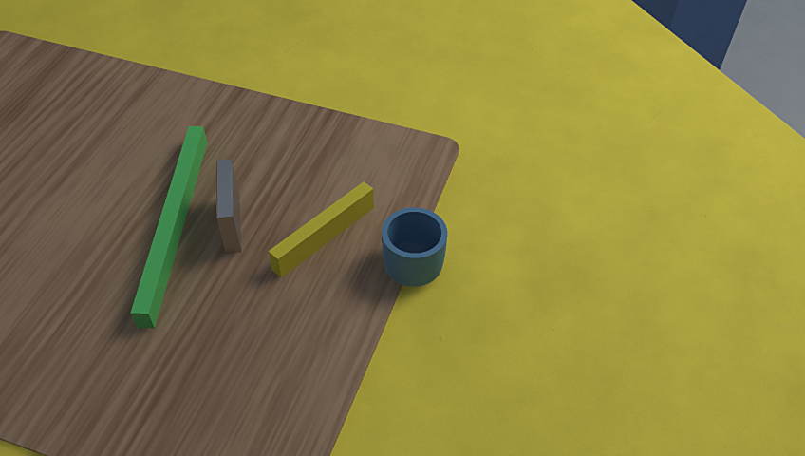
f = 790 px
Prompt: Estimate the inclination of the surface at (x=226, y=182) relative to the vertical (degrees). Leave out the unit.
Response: 88

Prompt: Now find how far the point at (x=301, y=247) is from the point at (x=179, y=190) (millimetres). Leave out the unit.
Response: 99

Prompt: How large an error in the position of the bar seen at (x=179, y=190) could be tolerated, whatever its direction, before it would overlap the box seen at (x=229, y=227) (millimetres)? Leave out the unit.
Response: 23

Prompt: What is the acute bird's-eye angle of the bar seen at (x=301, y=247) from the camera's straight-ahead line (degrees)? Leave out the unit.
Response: 43

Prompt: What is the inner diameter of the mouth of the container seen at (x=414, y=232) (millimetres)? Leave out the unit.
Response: 34

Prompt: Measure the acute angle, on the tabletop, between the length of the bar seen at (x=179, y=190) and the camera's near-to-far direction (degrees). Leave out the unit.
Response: 2

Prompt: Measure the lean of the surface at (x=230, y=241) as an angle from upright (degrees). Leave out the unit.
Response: 0

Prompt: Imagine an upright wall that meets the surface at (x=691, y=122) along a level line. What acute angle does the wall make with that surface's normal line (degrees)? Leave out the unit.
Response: 0

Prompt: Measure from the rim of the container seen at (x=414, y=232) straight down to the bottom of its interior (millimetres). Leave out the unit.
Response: 28

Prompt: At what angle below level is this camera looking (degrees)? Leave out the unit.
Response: 50

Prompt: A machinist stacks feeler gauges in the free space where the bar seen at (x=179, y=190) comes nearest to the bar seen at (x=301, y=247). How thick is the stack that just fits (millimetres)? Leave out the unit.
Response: 65

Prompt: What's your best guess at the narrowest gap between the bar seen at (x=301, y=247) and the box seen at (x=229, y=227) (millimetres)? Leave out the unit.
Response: 26

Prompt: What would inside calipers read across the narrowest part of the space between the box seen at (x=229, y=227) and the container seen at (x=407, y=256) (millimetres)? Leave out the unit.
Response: 93

